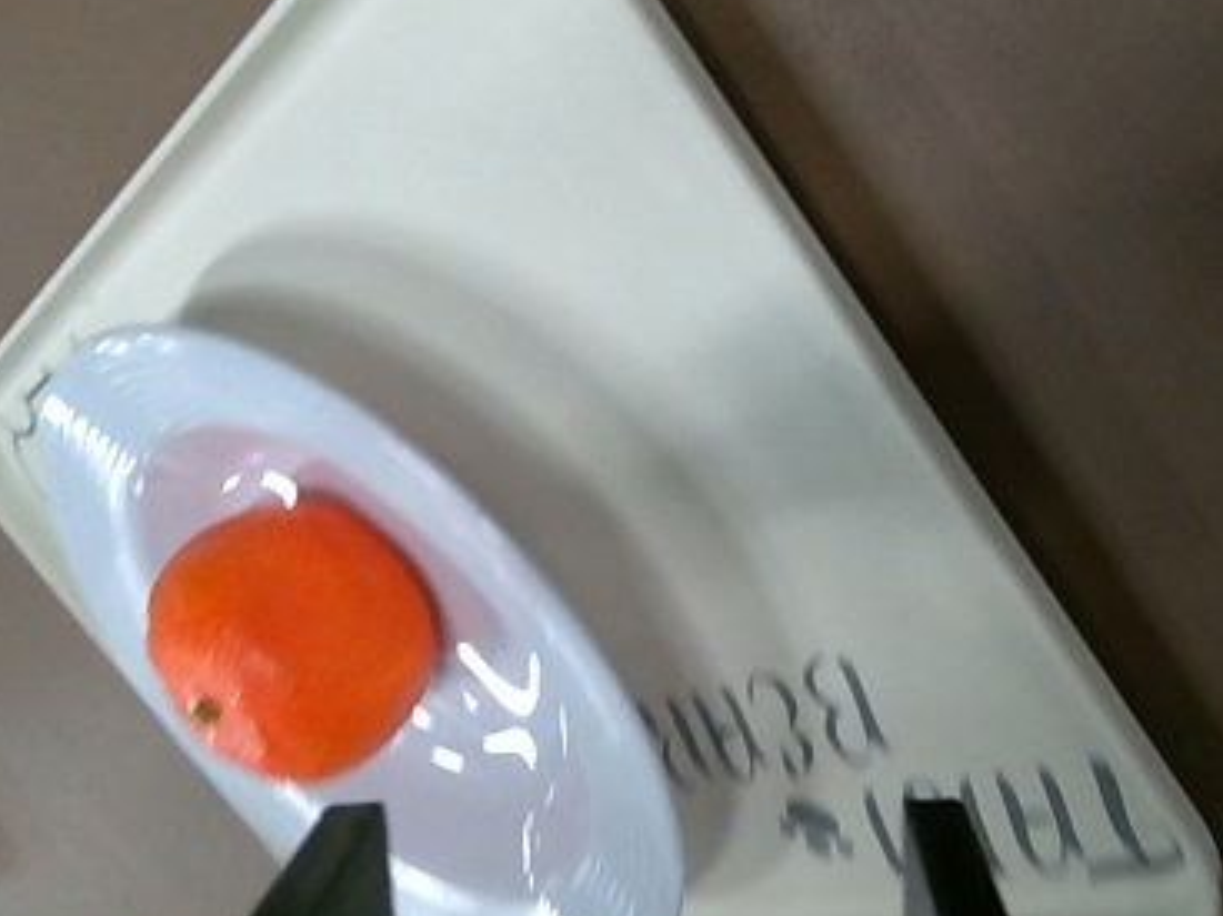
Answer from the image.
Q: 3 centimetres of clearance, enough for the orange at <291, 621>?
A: Nope.
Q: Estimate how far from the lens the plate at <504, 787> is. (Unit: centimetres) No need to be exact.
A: About 38 centimetres.
